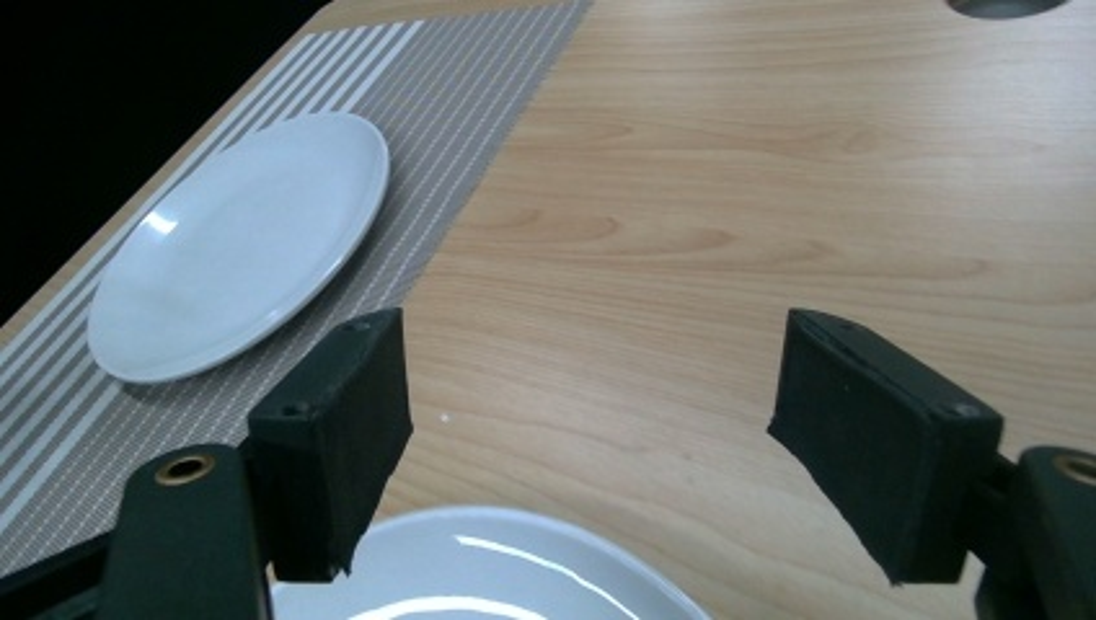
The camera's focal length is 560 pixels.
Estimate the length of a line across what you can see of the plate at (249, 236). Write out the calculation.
Real size ≈ 19.9 cm
Edges: (99, 365), (377, 129)
Apparent size = √((377 − 99)² + (365 − 129)²) = 365 px
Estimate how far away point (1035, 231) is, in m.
0.185
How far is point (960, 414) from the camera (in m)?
0.063
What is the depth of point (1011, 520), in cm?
5.9
